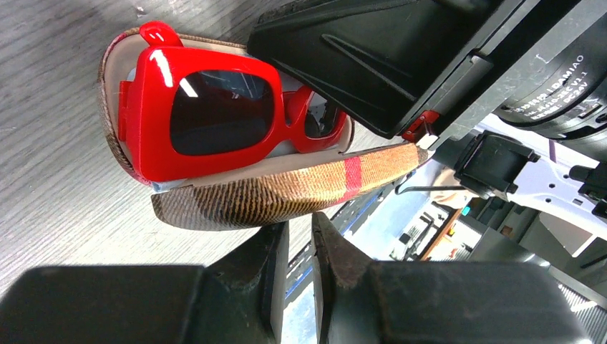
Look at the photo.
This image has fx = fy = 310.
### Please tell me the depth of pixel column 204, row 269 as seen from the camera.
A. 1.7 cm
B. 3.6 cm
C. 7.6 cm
B. 3.6 cm

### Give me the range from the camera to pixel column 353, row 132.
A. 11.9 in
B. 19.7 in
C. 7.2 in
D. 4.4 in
C. 7.2 in

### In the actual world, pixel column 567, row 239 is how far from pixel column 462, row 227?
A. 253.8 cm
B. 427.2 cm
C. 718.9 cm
A. 253.8 cm

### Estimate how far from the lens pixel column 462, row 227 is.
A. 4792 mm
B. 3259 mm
B. 3259 mm

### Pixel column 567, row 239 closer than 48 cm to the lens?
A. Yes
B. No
B. No

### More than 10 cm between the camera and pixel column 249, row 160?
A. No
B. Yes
B. Yes

